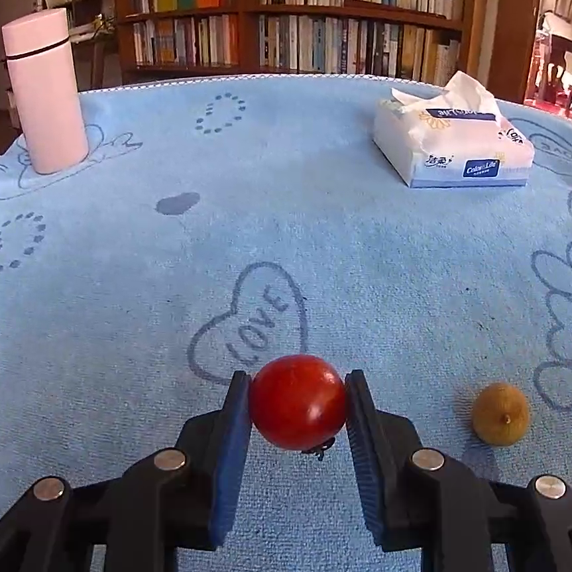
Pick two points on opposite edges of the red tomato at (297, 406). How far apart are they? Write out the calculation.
Physical span ≈ 2.8 cm
Edge pixels: (297, 354), (297, 450)
Span in the image = 450 − 354 = 96 px
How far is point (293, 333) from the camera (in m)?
0.202
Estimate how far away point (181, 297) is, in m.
0.215
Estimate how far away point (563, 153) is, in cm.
38.2
